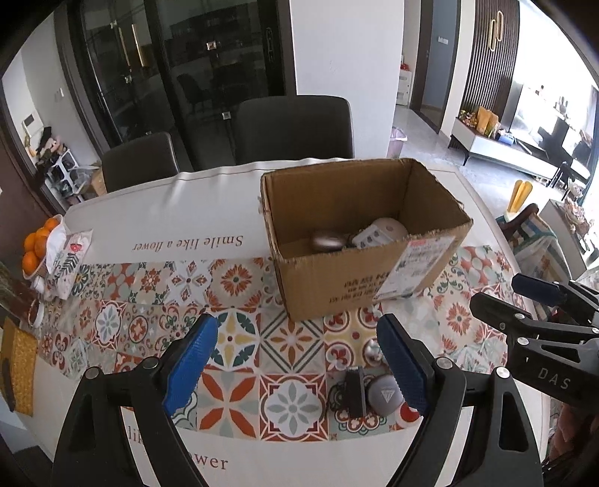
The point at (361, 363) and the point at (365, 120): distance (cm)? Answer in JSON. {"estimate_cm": 138.8}
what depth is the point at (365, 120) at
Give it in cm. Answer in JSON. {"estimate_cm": 120.7}
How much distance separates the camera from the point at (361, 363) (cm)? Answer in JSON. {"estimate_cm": 28.3}
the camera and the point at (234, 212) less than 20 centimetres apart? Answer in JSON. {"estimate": false}
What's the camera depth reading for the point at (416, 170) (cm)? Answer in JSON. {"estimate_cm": 30.0}
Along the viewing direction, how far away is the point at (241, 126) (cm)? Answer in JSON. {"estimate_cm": 65.0}
